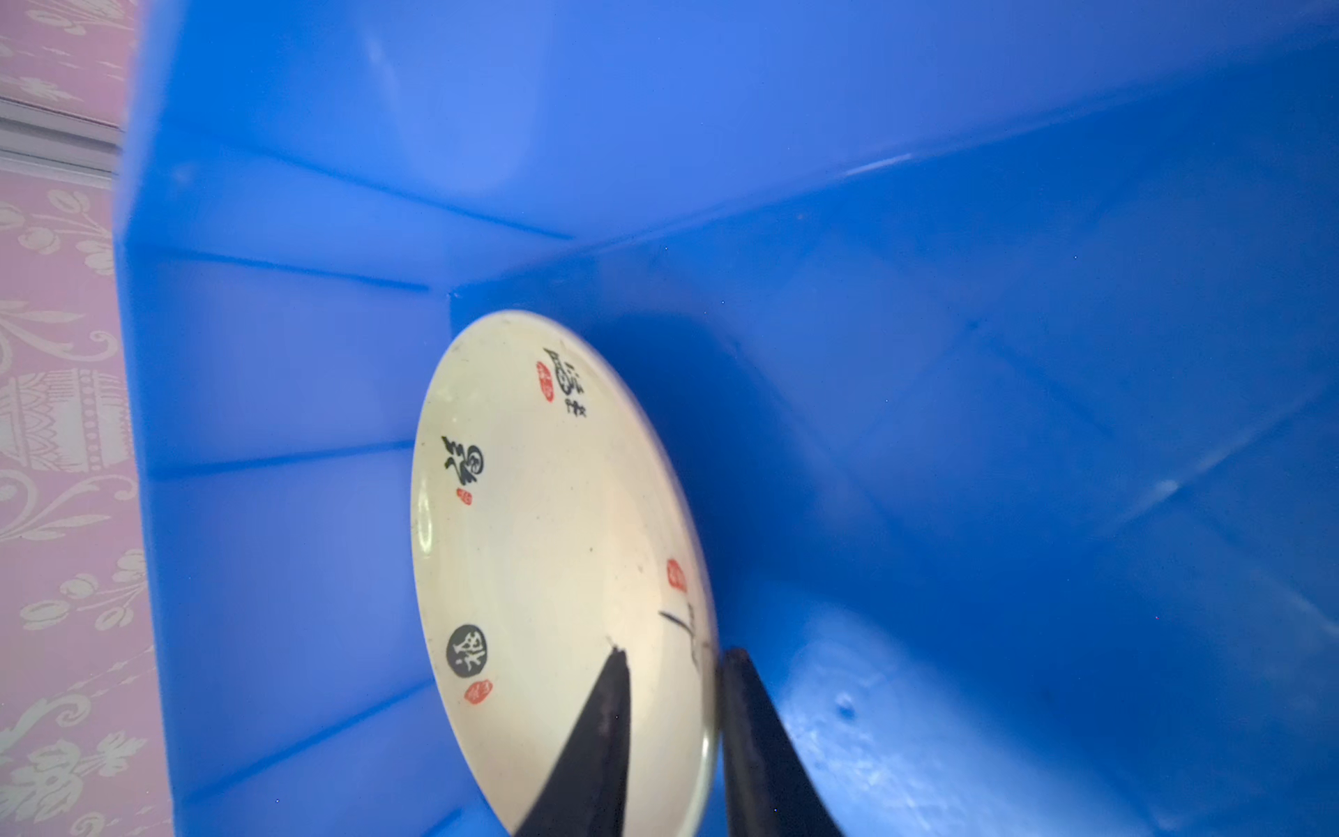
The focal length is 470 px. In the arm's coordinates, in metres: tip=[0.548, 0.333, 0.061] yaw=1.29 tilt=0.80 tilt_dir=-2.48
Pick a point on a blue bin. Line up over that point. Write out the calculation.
Blue bin: pixel (936, 251)
Spot straight below the gripper: (747, 618)
Offset right in the picture ≈ 0.041 m
Offset up in the picture ≈ 0.077 m
Picture right, in the arm's axes = (cos(yaw), sin(yaw)) = (cos(1.29), sin(1.29)) = (0.277, 0.961)
Picture up, in the arm's axes = (-sin(yaw), cos(yaw)) = (-0.961, 0.277)
Move = offset right × picture right + offset up × picture up = 0.041 × (0.277, 0.961) + 0.077 × (-0.961, 0.277) = (-0.063, 0.061) m
Target = tip + move = (0.548, 0.333) + (-0.063, 0.061) = (0.485, 0.394) m
Distance to move = √((-0.063)² + 0.061²) = 0.088 m
Lined up already (within 0.02 m)? 0.088 ≥ 0.02, so no
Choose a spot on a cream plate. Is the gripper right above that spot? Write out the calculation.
Cream plate: pixel (560, 570)
Spot straight below the gripper: (747, 618)
Offset right in the picture ≈ -0.065 m
Offset up in the picture ≈ -0.001 m
Picture right, in the arm's axes = (cos(yaw), sin(yaw)) = (cos(1.29), sin(1.29)) = (0.277, 0.961)
Picture up, in the arm's axes = (-sin(yaw), cos(yaw)) = (-0.961, 0.277)
Move = offset right × picture right + offset up × picture up = -0.065 × (0.277, 0.961) + (-0.001) × (-0.961, 0.277) = (-0.017, -0.063) m
Target = tip + move = (0.548, 0.333) + (-0.017, -0.063) = (0.531, 0.270) m
Distance to move = √((-0.017)² + (-0.063)²) = 0.065 m
Lined up (within 0.02 m)? 0.065 ≥ 0.02, so no
